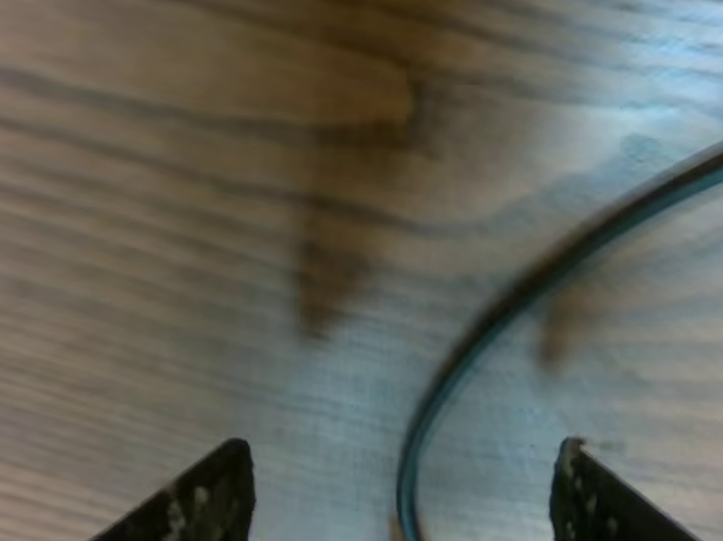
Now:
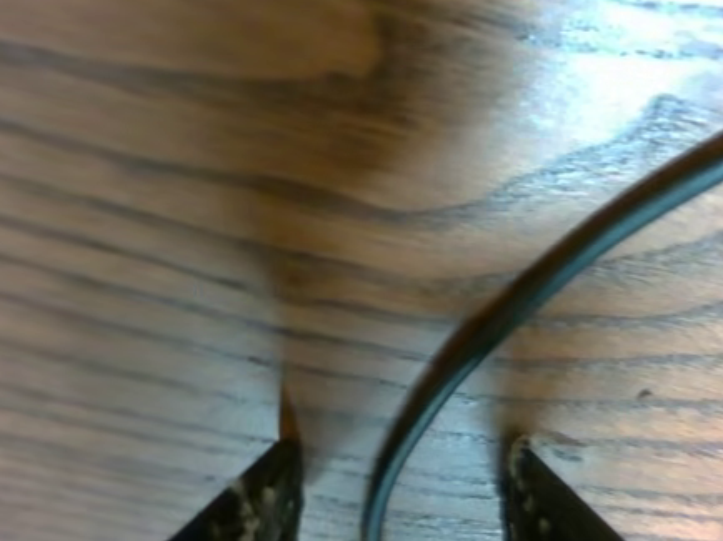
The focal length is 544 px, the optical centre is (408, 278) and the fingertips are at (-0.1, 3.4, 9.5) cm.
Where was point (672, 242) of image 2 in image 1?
[648, 251]
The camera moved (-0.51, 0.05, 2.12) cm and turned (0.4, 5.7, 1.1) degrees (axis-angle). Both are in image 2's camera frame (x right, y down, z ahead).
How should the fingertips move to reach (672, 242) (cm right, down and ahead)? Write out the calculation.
Match in image 1: (648, 251)
Lens distortion: small
With the camera's turn undone = (648, 251) rotated by (-0.4, -5.7, -1.1) degrees = (585, 252)
Shift in x = 585 - 672 = -87 px
Pixels from centre = 585 - 408 = 177 px
Depth = (focal length * move right - pixels from centre * move ahead) / shift = (544 * (-0.51) - 177 * 2.12) / (-87) = (-277.44 - 375.24) / (-87) = -652.68 / (-87) = 7.5 cm
Right of the camera = (x - centre x) * depth / focal length = (672 - 408) * 7.5 / 544 = 3.6 cm
Down from the camera = (y - centre y) * depth / focal length = (242 - 278) * 7.5 / 544 = -0.5 cm
Offset = (right, down, depth) - fingertips = (3.6, -0.5, 7.5) - (-0.1, 3.4, 9.5) = (3.7, -3.9, -2.0) cm
Would the fingertips close on that exact spot? no
